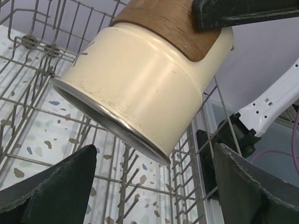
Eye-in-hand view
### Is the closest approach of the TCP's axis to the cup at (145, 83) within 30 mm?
Nope.

